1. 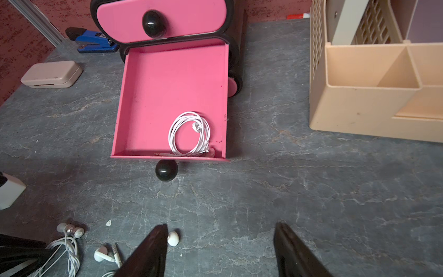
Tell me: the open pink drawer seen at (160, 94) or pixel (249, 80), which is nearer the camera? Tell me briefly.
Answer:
That's the open pink drawer seen at (160, 94).
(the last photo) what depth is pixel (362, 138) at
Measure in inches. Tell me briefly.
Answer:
Its depth is about 10.2in.
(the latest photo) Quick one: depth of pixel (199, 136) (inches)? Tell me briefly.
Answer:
I'd say 10.3in.
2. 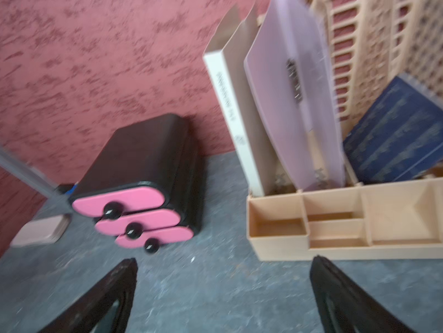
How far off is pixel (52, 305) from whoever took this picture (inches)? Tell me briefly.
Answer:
Looks like 16.3in.
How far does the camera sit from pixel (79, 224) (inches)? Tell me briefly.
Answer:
22.3in.
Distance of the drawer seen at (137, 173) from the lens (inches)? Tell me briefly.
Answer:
I'd estimate 12.2in.
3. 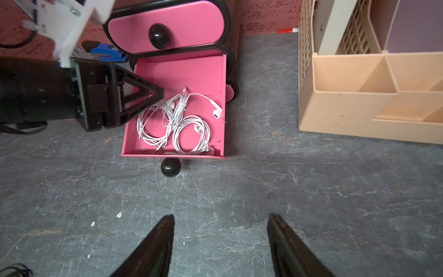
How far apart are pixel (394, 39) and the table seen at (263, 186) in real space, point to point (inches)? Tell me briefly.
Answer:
About 9.4in.
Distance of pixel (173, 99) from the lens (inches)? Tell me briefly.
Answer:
It's 10.9in away.
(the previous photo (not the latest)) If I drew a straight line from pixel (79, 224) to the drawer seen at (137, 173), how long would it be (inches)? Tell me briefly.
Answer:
That's roughly 16.4in.
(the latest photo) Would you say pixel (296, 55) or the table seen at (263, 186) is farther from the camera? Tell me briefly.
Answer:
Pixel (296, 55) is deeper.
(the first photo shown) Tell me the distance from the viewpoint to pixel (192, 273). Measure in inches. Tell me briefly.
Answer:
The camera is 8.7in from pixel (192, 273).
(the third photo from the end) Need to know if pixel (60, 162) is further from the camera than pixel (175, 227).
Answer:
Yes.
